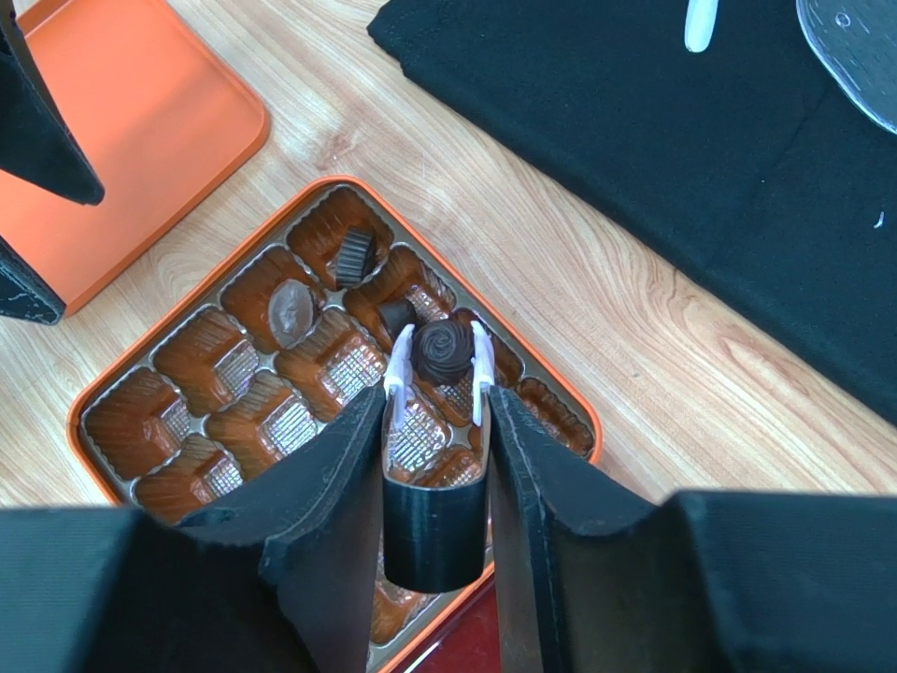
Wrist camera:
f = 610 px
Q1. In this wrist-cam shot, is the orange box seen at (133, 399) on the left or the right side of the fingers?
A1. left

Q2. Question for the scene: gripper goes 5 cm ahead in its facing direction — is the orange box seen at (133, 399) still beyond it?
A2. yes

